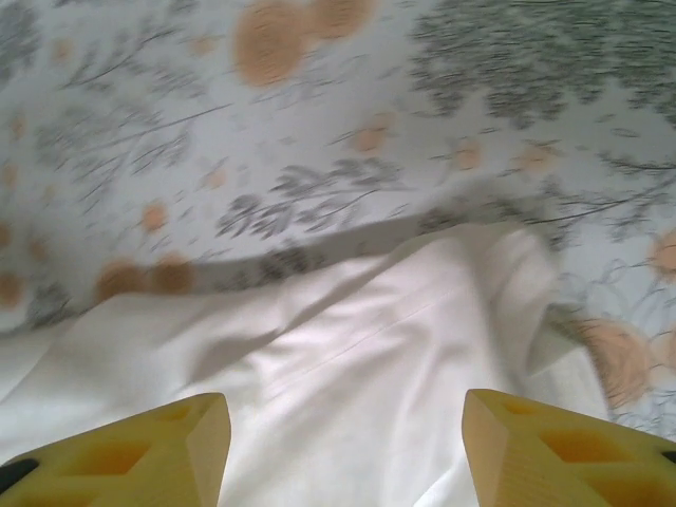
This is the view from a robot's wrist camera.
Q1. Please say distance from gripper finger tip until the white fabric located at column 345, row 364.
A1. Around 73 mm.

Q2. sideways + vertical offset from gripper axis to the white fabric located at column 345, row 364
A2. Right by 1 mm; down by 39 mm.

